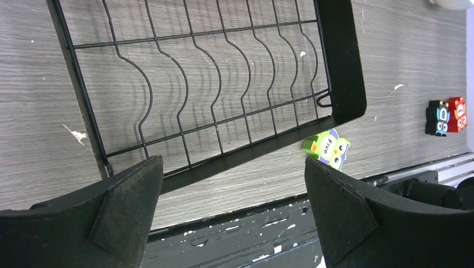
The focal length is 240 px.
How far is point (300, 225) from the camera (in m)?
0.331
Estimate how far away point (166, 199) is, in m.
0.247
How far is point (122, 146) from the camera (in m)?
0.227
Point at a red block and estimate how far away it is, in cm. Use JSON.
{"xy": [458, 119], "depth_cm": 51.1}
